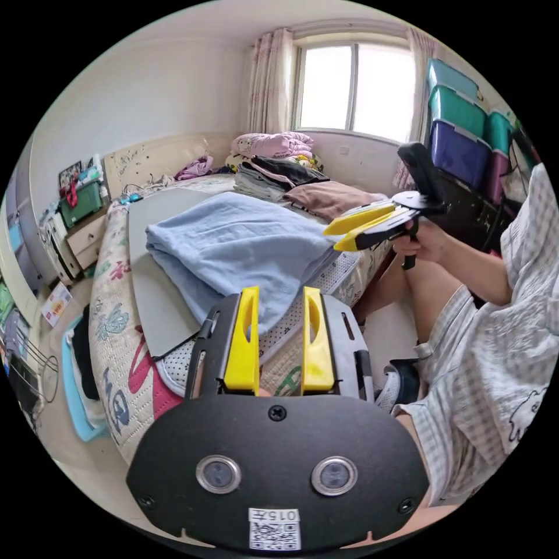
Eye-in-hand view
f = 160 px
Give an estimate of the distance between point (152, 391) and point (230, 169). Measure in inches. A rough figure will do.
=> 89 in.
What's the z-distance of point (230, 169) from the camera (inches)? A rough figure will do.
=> 66 in.
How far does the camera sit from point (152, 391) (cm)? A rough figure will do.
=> 14 cm.
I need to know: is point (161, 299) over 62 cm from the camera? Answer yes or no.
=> No.
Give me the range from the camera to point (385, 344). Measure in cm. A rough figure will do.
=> 78 cm.
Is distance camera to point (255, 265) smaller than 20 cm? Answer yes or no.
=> No.
